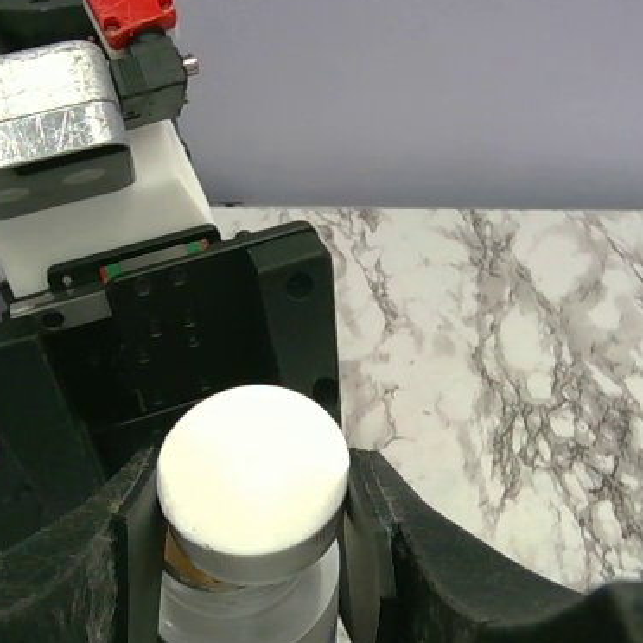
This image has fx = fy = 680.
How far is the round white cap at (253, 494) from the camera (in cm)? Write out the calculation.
Physical size: about 4.0 cm
Opposite edges: (253, 386), (253, 583)
Size in the image = 583 - 386 = 197 px
Depth = focal length * physical size / size in the image = 680 * 4.0 / 197 = 13.8 cm
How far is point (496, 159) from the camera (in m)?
0.760
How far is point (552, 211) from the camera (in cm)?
76.5
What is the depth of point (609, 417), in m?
0.592
